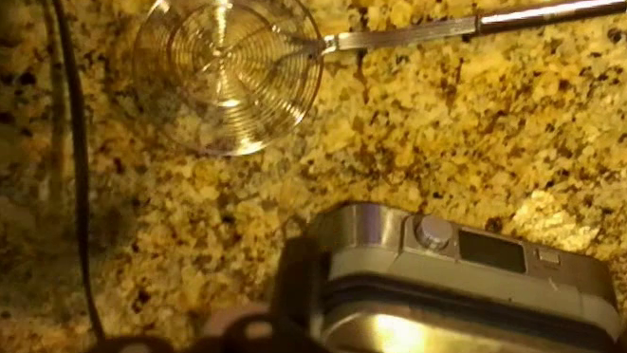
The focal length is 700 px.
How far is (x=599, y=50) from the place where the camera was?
1.829 feet

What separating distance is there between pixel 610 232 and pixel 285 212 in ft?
1.023

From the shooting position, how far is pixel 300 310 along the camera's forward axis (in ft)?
0.413

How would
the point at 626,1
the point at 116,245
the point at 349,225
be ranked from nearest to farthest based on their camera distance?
the point at 626,1
the point at 349,225
the point at 116,245

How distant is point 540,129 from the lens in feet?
1.947

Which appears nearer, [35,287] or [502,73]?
[502,73]

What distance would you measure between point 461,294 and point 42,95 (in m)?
0.379

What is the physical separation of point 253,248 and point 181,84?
0.562 feet

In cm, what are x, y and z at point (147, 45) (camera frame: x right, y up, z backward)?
(-12.7, 10.1, -56.0)

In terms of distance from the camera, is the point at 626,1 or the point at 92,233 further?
the point at 92,233

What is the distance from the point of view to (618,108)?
0.582 m

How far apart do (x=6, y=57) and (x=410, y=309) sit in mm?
373

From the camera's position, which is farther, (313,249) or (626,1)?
(313,249)

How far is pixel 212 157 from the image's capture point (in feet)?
2.005

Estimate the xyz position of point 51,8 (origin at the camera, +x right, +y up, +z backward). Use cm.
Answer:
(-19.4, 12.5, -55.0)

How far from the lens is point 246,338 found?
113mm

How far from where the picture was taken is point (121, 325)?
71.0cm

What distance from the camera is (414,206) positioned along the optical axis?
0.634 metres

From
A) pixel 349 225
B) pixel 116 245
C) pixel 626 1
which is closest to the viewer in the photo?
pixel 626 1

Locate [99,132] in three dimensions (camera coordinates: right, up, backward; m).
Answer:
(-0.176, 0.036, -0.601)

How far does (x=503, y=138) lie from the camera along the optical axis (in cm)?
59.8

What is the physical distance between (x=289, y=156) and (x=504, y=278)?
216 millimetres

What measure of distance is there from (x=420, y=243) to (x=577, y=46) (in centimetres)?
20.8
